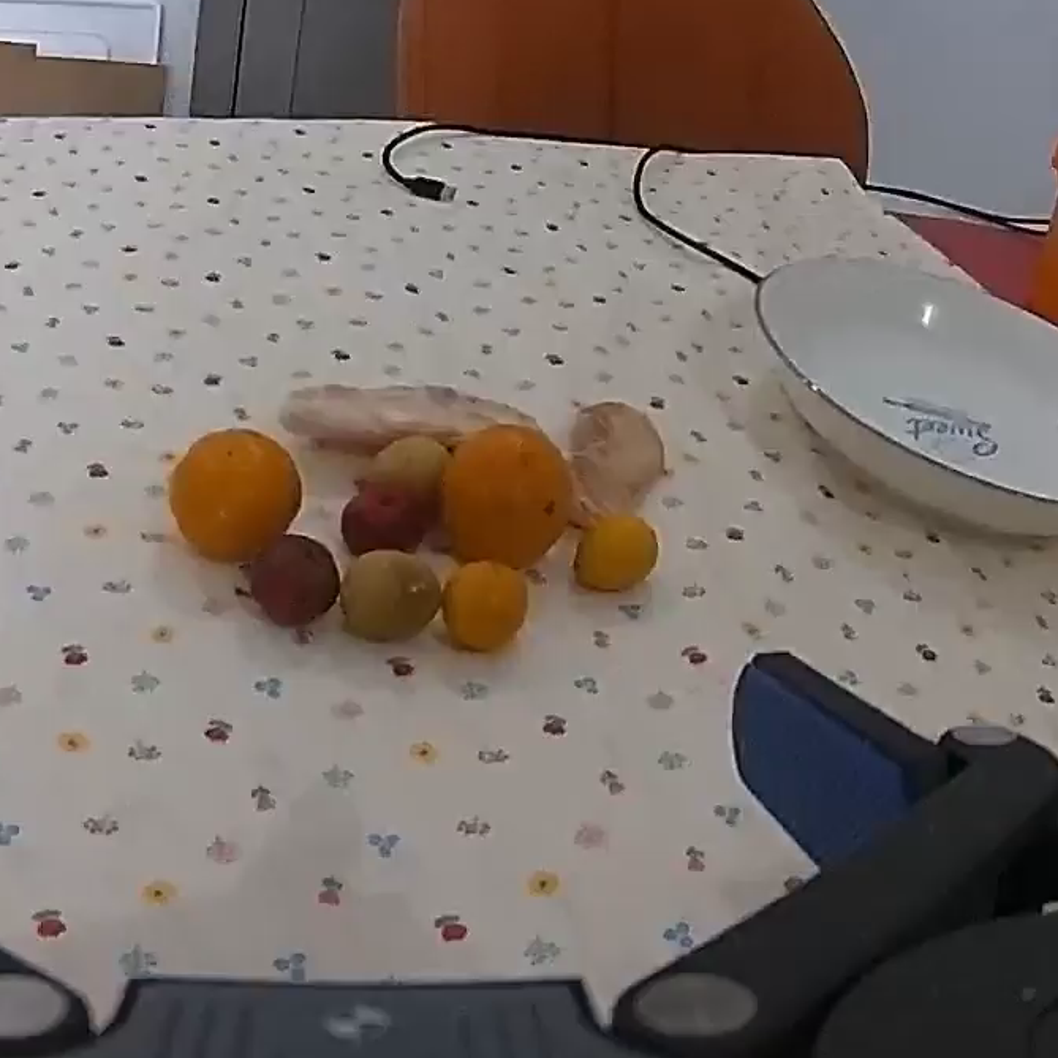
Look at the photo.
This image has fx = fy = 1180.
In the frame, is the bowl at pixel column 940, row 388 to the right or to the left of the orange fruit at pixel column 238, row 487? right
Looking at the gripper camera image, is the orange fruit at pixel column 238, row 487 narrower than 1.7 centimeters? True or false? false
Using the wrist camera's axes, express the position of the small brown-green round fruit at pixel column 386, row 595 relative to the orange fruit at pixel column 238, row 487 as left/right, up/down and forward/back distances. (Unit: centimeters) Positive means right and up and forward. 4.2, -2.8, -1.9
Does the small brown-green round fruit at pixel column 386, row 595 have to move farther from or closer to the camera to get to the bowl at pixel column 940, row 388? farther
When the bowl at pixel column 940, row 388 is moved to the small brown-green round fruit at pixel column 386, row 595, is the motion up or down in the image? down
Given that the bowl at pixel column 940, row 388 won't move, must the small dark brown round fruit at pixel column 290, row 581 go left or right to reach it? right
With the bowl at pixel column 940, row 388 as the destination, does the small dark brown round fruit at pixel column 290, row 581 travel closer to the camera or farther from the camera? farther
